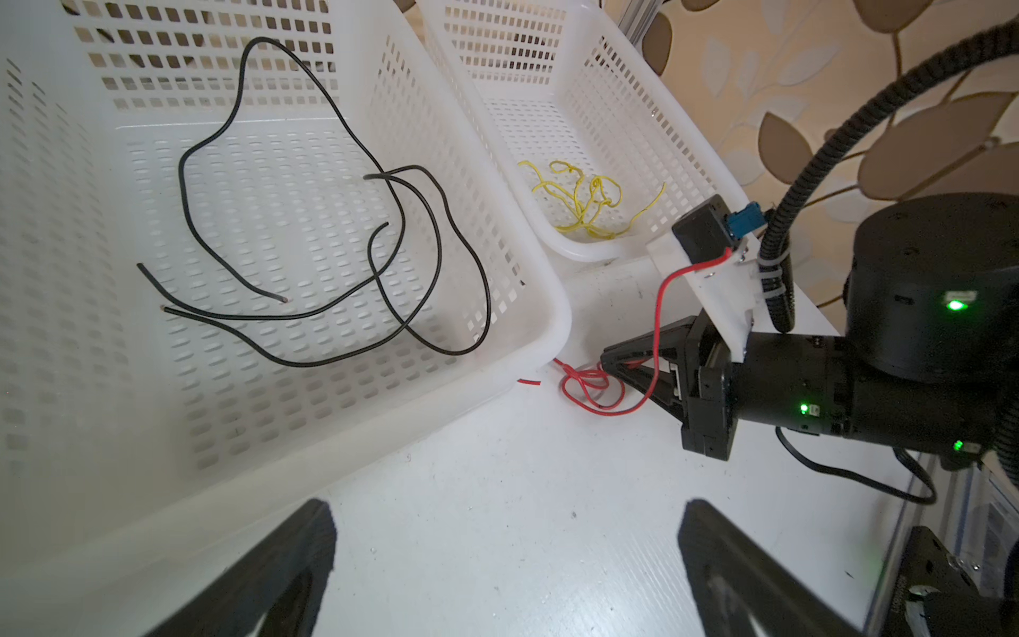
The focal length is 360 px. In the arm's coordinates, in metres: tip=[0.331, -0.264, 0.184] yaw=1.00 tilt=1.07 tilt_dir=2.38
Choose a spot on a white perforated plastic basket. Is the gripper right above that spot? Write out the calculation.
White perforated plastic basket: pixel (164, 436)
Where the gripper would land: (417, 548)
Error right in the image ≈ -0.151 m
Error up in the image ≈ 0.050 m
Image right, in the arm's axes = (cos(yaw), sin(yaw)) = (cos(1.00), sin(1.00)) = (0.540, 0.841)
Image up, in the arm's axes = (-sin(yaw), cos(yaw)) = (-0.841, 0.540)
Move = error right * image right + error up * image up = -0.151 * (0.540, 0.841) + 0.050 * (-0.841, 0.540) = (-0.124, -0.100) m
New position = tip + move = (0.331, -0.264) + (-0.124, -0.100) = (0.207, -0.364) m
Length of the move = sqrt((-0.124)^2 + (-0.100)^2) = 0.159 m
Lined up (within 0.02 m)? 0.159 >= 0.02, so no
